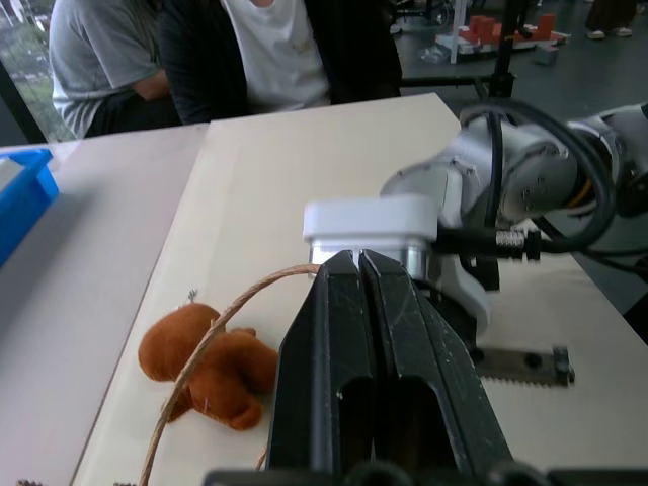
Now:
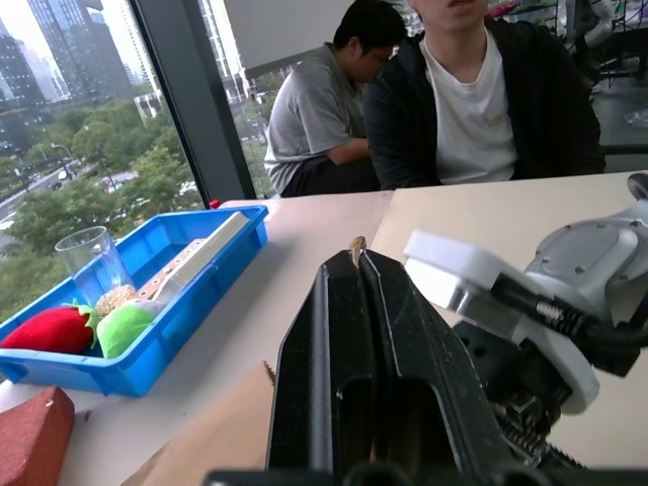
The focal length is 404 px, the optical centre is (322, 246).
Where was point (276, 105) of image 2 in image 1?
[54, 26]
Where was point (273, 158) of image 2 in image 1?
[64, 95]
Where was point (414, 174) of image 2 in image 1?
[231, 107]
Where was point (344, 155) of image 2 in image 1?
[154, 89]
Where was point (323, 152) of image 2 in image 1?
[127, 86]
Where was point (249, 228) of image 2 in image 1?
[26, 177]
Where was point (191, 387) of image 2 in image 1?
out of view
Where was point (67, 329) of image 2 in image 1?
out of view
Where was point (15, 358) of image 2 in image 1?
out of view
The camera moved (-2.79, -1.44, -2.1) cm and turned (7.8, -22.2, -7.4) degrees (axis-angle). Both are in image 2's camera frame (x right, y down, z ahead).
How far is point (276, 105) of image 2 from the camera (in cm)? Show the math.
Same point in image 1: (54, 26)
Lens distortion: small
With the camera's turn undone = (54, 26) rotated by (-7.8, 22.2, 7.4) degrees = (270, 100)
Parallax in x = 270 - 276 = -6 px, too small to triangulate
Depth by eye ≈ 124.8 cm
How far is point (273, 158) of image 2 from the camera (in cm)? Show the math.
Same point in image 1: (64, 95)
Lens distortion: small
With the camera's turn undone = (64, 95) rotated by (-7.8, 22.2, 7.4) degrees = (267, 154)
Parallax in x = 267 - 273 = -6 px, too small to triangulate
Depth by eye ≈ 135.1 cm
